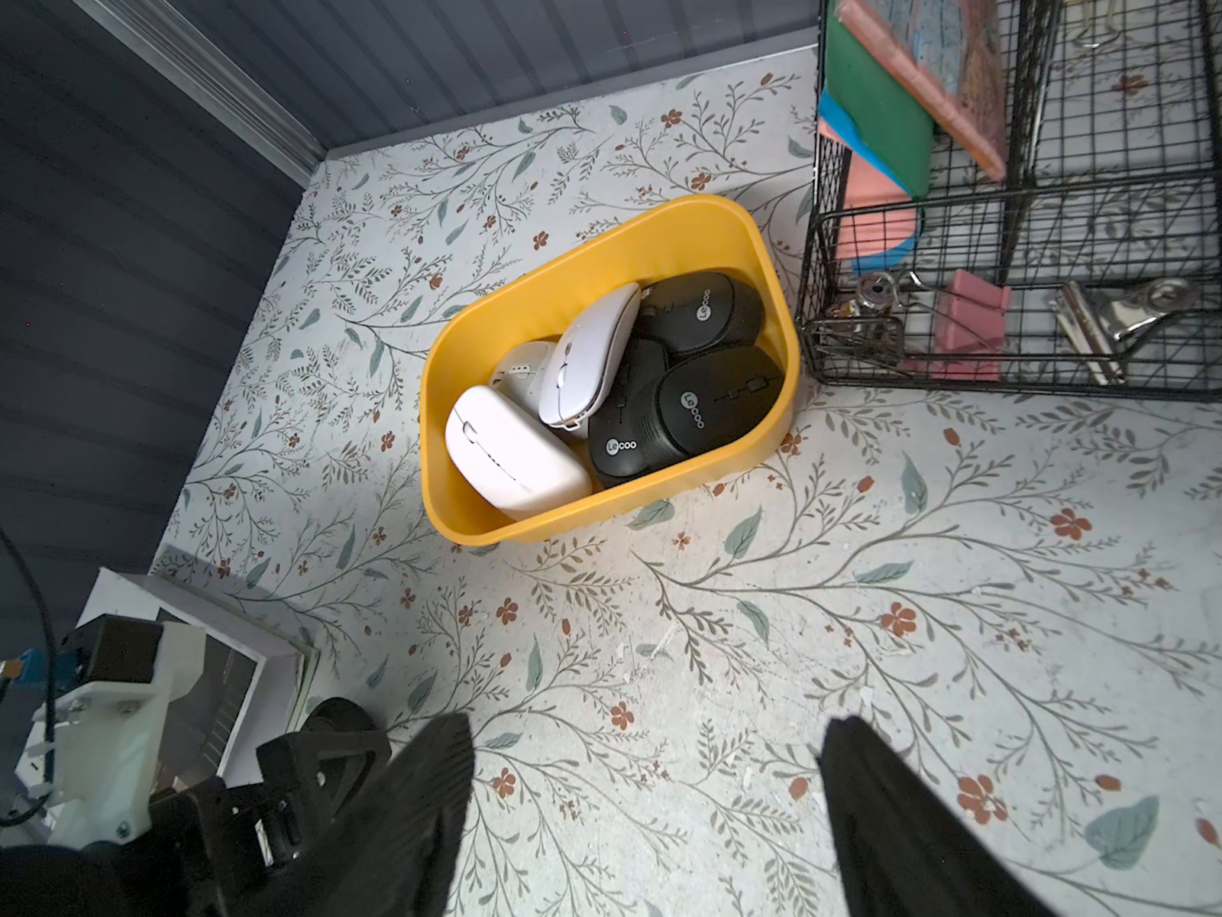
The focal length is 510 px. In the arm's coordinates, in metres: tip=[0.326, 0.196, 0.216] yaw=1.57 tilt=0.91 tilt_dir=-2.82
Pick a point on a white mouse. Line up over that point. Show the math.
White mouse: at (584, 358)
Where the gripper would land: (802, 698)
Offset right in the image: about -0.100 m
Offset up in the image: about 0.175 m
Image right, in the arm's axes = (cos(yaw), sin(yaw)) = (cos(1.57), sin(1.57)) = (0.001, 1.000)
Image up, in the arm's axes = (-sin(yaw), cos(yaw)) = (-1.000, 0.001)
Move = offset right * image right + offset up * image up = -0.100 * (0.001, 1.000) + 0.175 * (-1.000, 0.001) = (-0.175, -0.100) m
Target = tip + move = (0.326, 0.196) + (-0.175, -0.100) = (0.151, 0.096) m
Distance to move = sqrt((-0.175)^2 + (-0.100)^2) = 0.202 m
Lined up already (within 0.02 m)? 0.202 >= 0.02, so no
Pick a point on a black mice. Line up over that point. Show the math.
Black mice: at (701, 310)
Where the gripper would land: (802, 698)
Offset right in the image: about -0.036 m
Offset up in the image: about 0.212 m
Image right, in the arm's axes = (cos(yaw), sin(yaw)) = (cos(1.57), sin(1.57)) = (0.001, 1.000)
Image up, in the arm's axes = (-sin(yaw), cos(yaw)) = (-1.000, 0.001)
Move = offset right * image right + offset up * image up = -0.036 * (0.001, 1.000) + 0.212 * (-1.000, 0.001) = (-0.212, -0.036) m
Target = tip + move = (0.326, 0.196) + (-0.212, -0.036) = (0.114, 0.160) m
Distance to move = sqrt((-0.212)^2 + (-0.036)^2) = 0.215 m
Lined up already (within 0.02 m)? 0.215 >= 0.02, so no
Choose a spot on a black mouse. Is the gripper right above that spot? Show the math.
Black mouse: at (620, 463)
Where the gripper would land: (802, 698)
Offset right in the image: about -0.092 m
Offset up in the image: about 0.123 m
Image right, in the arm's axes = (cos(yaw), sin(yaw)) = (cos(1.57), sin(1.57)) = (0.001, 1.000)
Image up, in the arm's axes = (-sin(yaw), cos(yaw)) = (-1.000, 0.001)
Move = offset right * image right + offset up * image up = -0.092 * (0.001, 1.000) + 0.123 * (-1.000, 0.001) = (-0.123, -0.092) m
Target = tip + move = (0.326, 0.196) + (-0.123, -0.092) = (0.203, 0.104) m
Distance to move = sqrt((-0.123)^2 + (-0.092)^2) = 0.154 m
Lined up (within 0.02 m)? 0.154 >= 0.02, so no
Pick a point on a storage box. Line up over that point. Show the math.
Storage box: at (696, 234)
Where the gripper would land: (802, 698)
Offset right in the image: about -0.033 m
Offset up in the image: about 0.258 m
Image right, in the arm's axes = (cos(yaw), sin(yaw)) = (cos(1.57), sin(1.57)) = (0.001, 1.000)
Image up, in the arm's axes = (-sin(yaw), cos(yaw)) = (-1.000, 0.001)
Move = offset right * image right + offset up * image up = -0.033 * (0.001, 1.000) + 0.258 * (-1.000, 0.001) = (-0.258, -0.033) m
Target = tip + move = (0.326, 0.196) + (-0.258, -0.033) = (0.068, 0.163) m
Distance to move = sqrt((-0.258)^2 + (-0.033)^2) = 0.260 m
Lined up already (within 0.02 m)? 0.260 >= 0.02, so no
